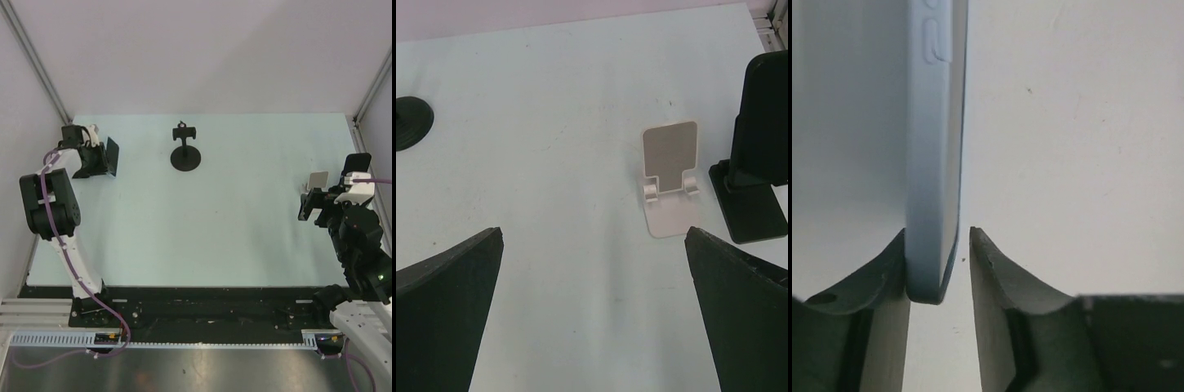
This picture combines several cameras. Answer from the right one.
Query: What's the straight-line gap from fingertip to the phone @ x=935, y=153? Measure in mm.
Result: 64 millimeters
